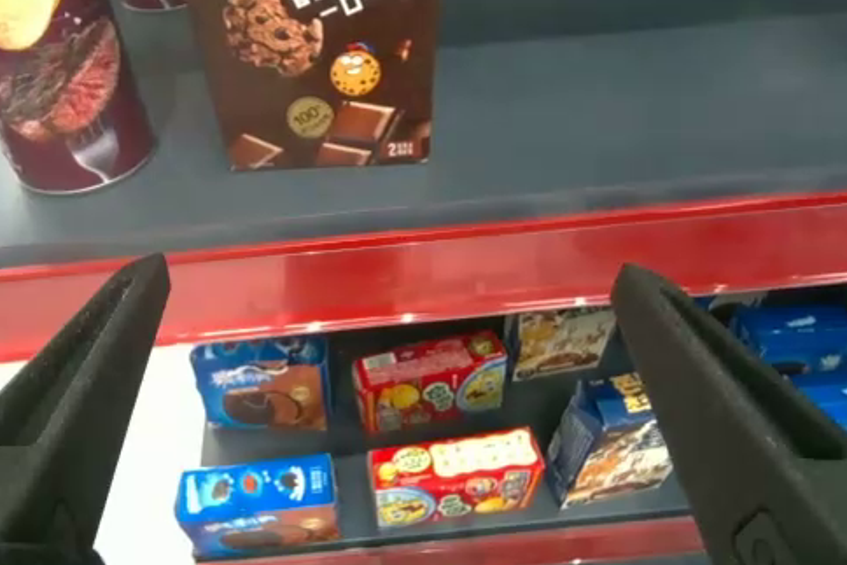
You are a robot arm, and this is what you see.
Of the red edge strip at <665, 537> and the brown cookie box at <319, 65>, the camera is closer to the brown cookie box.
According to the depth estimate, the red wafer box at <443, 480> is 46.4 centimetres from the camera.
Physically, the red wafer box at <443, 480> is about 14.1 centimetres in length.
